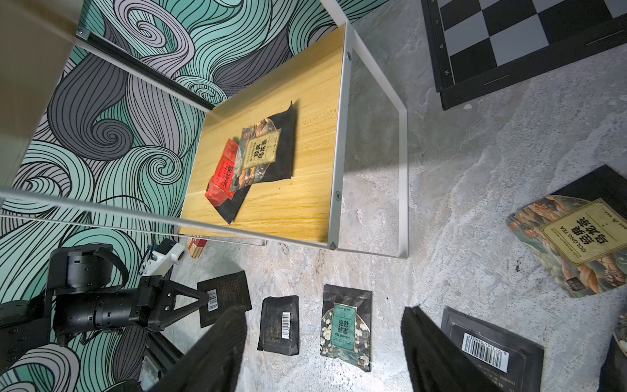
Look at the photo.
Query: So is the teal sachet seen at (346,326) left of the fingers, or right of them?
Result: right
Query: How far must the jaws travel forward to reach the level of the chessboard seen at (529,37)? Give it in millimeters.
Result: 200
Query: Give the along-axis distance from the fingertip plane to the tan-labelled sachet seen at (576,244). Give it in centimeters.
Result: 9.2
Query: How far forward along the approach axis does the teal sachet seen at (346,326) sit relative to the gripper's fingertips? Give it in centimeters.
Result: 13.3
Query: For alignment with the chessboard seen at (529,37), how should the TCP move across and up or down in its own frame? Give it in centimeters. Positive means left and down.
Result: (-20.7, -12.0)
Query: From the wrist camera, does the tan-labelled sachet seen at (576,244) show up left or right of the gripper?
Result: right
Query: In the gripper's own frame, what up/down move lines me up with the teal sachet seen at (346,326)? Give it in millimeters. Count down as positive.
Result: 200
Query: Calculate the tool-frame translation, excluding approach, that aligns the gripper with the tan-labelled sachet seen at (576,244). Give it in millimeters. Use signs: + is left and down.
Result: (-223, 35)
